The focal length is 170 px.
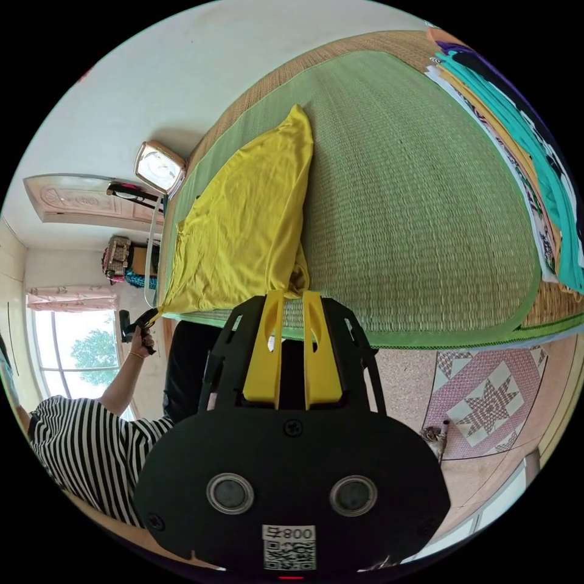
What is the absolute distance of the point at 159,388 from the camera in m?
2.262

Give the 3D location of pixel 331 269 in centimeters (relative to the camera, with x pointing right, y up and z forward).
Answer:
(4.1, 3.0, 19.2)

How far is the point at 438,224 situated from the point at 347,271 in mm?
108

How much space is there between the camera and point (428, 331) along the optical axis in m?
0.127

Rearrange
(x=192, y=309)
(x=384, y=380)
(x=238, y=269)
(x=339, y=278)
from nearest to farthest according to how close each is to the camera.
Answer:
(x=339, y=278), (x=238, y=269), (x=192, y=309), (x=384, y=380)

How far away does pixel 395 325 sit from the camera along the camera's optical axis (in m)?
0.147

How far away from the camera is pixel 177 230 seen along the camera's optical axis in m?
0.598

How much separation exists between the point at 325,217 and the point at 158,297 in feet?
3.644

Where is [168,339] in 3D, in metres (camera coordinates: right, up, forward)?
(-2.223, -0.751, 2.484)

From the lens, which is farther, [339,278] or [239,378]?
[339,278]

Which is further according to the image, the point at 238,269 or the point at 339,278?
the point at 238,269

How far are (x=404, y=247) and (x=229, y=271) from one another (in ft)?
0.976

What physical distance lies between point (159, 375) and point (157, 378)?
7.8 centimetres

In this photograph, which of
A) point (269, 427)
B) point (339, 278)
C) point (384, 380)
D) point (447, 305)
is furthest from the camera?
point (384, 380)

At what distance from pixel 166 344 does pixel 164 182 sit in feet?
9.004

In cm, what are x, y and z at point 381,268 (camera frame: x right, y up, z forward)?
(8.6, 2.8, 15.8)

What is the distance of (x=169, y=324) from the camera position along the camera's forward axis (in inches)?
96.83

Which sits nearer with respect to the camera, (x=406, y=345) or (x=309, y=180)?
(x=406, y=345)

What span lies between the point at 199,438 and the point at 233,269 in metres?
0.306

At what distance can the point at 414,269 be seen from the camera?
0.455 ft

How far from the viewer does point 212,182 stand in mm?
412

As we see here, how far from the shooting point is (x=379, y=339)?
15.4 centimetres

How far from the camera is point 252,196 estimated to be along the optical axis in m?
0.289
